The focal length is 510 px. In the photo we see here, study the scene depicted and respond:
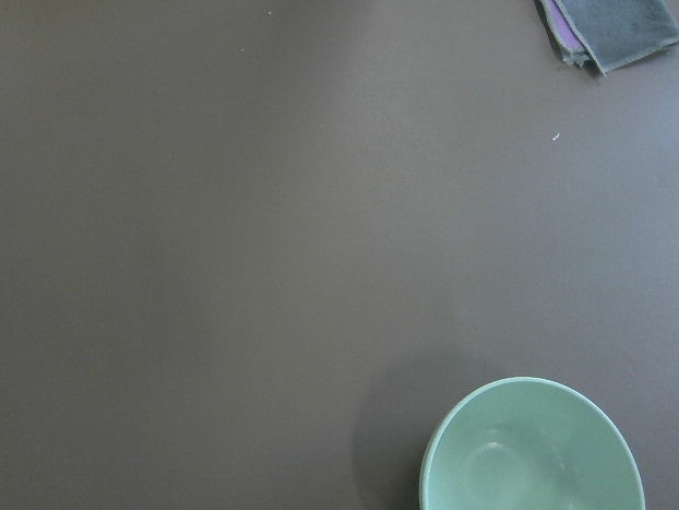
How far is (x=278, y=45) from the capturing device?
1.383 ft

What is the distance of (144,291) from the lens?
345mm

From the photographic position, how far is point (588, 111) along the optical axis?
447mm

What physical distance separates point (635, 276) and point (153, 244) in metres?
0.371

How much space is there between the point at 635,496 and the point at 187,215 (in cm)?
34.3

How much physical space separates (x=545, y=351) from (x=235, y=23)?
1.175ft

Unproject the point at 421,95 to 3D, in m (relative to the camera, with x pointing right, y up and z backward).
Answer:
(0.069, 0.134, -0.427)

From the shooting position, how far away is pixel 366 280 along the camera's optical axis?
0.370m

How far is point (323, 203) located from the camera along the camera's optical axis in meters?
0.384

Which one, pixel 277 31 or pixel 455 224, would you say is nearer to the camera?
pixel 455 224

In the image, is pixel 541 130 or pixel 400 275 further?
pixel 541 130

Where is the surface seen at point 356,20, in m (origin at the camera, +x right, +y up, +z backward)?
(0.015, 0.204, -0.441)

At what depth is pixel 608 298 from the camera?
39.4 centimetres

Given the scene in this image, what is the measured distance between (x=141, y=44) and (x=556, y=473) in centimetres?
43.9

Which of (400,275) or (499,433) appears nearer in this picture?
(499,433)

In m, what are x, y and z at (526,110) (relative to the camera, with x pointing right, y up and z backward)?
(0.162, 0.124, -0.438)

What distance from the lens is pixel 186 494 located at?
31.1 centimetres

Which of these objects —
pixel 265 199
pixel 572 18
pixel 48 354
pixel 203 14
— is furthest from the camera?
pixel 572 18

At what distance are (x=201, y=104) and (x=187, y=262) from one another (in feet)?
0.421

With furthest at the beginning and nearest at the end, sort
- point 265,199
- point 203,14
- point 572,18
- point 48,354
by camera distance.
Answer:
1. point 572,18
2. point 203,14
3. point 265,199
4. point 48,354

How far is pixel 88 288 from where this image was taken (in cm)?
34.1

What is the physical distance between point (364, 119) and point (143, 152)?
17.2cm

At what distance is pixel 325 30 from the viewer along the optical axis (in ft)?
1.420
